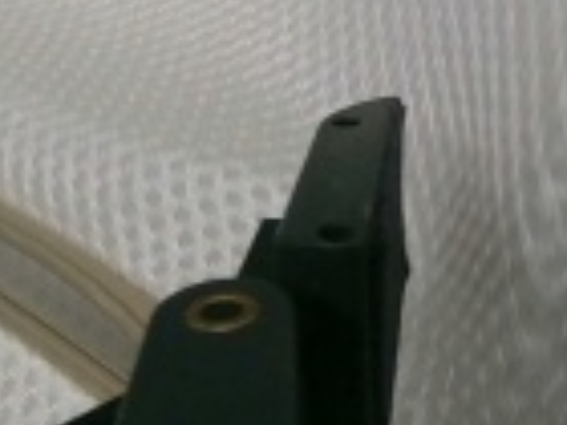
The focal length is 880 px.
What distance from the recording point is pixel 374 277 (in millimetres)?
76

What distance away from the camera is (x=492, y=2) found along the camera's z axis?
0.13m

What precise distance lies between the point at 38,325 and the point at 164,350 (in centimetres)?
7.5

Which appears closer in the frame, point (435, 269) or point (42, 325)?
point (435, 269)

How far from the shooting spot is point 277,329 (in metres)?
0.07

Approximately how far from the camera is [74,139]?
15.1cm

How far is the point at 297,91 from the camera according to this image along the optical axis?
0.15 m

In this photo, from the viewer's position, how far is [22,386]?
0.438 ft

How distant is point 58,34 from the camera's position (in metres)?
0.18

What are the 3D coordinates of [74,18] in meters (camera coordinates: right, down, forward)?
(-0.041, -0.039, 0.185)

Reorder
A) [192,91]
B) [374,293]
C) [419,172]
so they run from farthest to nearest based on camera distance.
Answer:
[192,91], [419,172], [374,293]

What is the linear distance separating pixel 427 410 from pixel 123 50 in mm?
103

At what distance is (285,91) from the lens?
0.16m

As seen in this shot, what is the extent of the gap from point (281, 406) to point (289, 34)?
0.11 m

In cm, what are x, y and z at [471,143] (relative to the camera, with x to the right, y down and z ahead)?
(2.6, -0.9, 11.8)

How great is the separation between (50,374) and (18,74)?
0.07 meters

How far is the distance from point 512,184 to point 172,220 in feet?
0.17

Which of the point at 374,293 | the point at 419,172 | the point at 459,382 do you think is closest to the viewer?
the point at 374,293

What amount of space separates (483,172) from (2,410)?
0.07 meters

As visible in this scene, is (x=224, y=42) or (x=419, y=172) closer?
(x=419, y=172)

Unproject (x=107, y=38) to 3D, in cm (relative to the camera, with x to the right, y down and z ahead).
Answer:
(-3.4, -3.5, 17.9)

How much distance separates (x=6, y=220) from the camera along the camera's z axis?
0.491ft

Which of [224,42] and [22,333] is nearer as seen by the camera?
[22,333]
